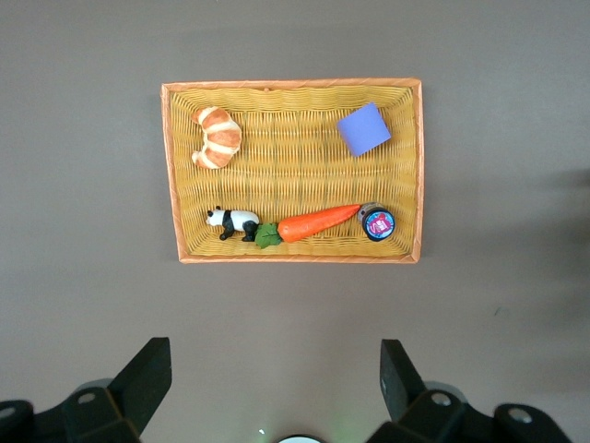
### Work out how far the spot at (231, 292) is from the camera's viewpoint. [centimeters] Roughly is fine.
66 cm

### Where in the image do you see the tray, and how far from the camera (in centimeters)?
(295, 93), 55 cm

